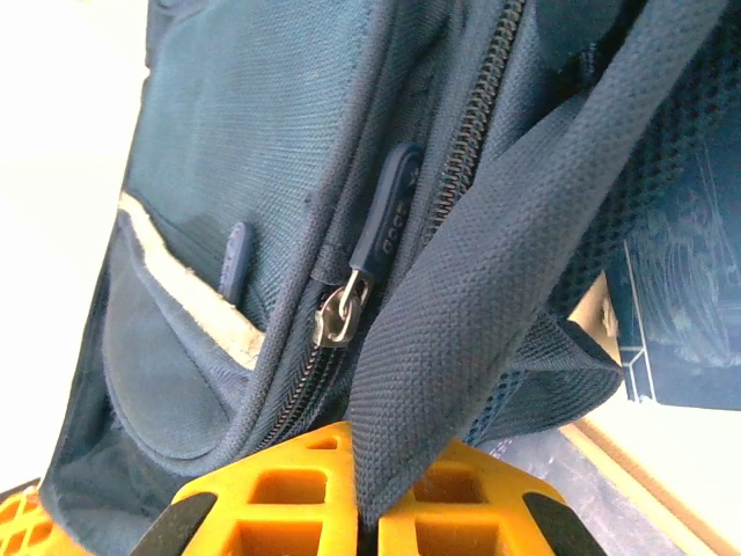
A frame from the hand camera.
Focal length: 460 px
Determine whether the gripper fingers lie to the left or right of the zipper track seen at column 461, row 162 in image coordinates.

left

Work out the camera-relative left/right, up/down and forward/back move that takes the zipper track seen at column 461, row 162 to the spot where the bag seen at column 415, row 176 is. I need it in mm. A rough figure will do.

left: 8 mm / down: 1 mm / forward: 8 mm

